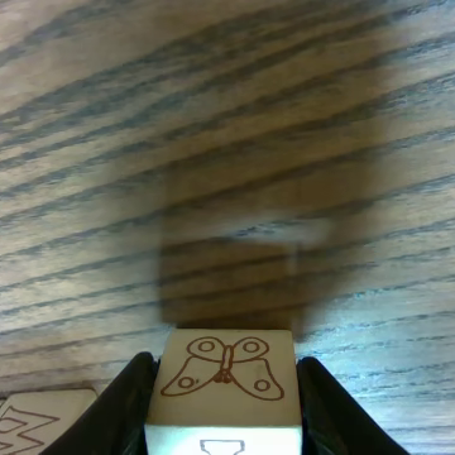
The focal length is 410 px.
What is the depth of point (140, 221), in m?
0.096
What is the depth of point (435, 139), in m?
0.081
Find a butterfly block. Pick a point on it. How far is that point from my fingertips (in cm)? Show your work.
Where the fingertips would meet: pixel (238, 376), depth ≈ 9.5 cm
Butterfly block: pixel (224, 411), depth ≈ 7.8 cm
Ahead = object depth - fingertip depth = 7.8 - 9.5 = -1.7 cm
Right of the fingertips ≈ -0.3 cm
Down from the fingertips ≈ 0.1 cm
Total distance = √(ahead² + right² + down²) = √((-1.7)² + (-0.3)² + 0.1²) = 1.7 cm
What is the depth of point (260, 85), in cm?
8.0
